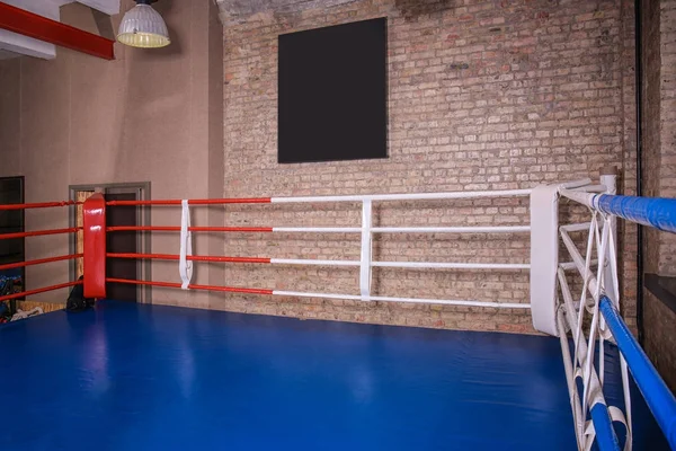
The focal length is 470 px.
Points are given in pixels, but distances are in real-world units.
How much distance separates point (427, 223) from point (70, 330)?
3151mm

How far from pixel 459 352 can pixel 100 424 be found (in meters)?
2.22

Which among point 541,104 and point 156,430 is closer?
point 156,430

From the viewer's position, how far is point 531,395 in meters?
2.50

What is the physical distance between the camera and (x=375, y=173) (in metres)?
4.32

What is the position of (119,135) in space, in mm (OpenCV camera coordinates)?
(-2448, -1006, 5297)

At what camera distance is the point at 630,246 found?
3.54 metres

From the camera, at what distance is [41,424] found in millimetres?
2219

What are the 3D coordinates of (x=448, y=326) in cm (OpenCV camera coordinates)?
(96, 87, 407)

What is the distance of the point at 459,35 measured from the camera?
405 centimetres

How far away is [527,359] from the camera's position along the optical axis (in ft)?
10.2

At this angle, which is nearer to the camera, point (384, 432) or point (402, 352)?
point (384, 432)

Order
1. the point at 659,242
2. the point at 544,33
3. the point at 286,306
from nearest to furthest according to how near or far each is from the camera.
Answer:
the point at 659,242, the point at 544,33, the point at 286,306

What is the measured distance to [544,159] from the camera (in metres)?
3.79

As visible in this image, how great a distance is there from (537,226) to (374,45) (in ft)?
8.45

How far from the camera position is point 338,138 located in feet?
14.5

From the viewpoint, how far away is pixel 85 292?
4824 mm

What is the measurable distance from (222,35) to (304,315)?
3020 millimetres

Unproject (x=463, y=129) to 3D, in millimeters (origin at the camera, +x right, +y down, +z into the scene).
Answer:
(1073, -823, 4027)

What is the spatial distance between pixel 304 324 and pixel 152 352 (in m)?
1.33

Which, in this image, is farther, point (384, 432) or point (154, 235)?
point (154, 235)

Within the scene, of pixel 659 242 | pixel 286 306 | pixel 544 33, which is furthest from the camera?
pixel 286 306

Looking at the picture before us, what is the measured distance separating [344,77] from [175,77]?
1887 millimetres
